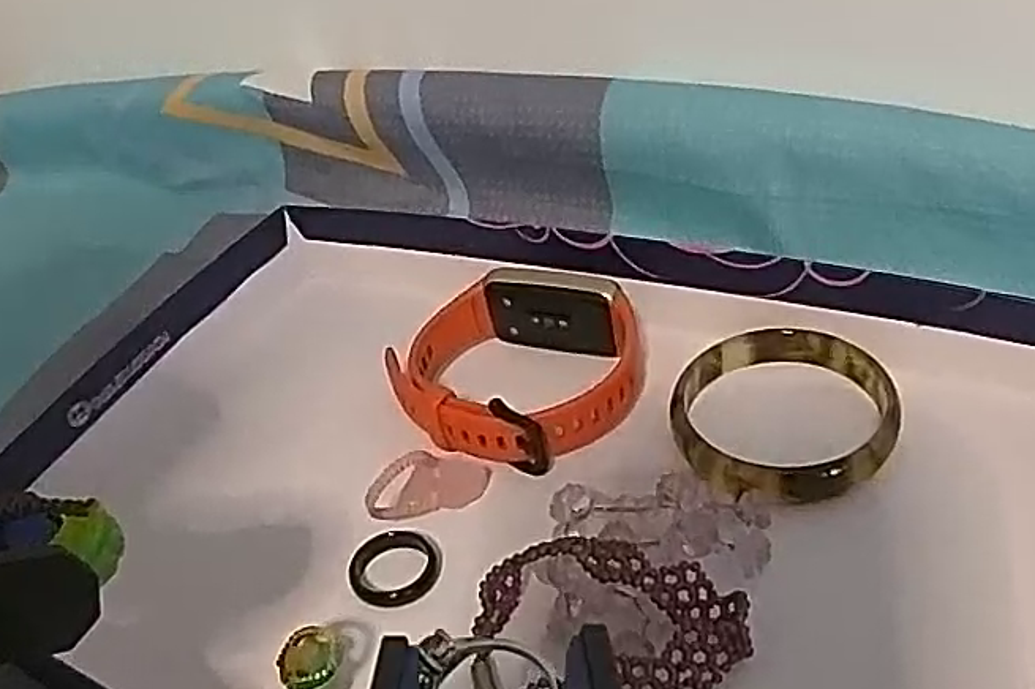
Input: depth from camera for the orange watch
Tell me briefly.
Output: The orange watch lies at roughly 28.6 centimeters from the camera.
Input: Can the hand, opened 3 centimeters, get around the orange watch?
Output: No.
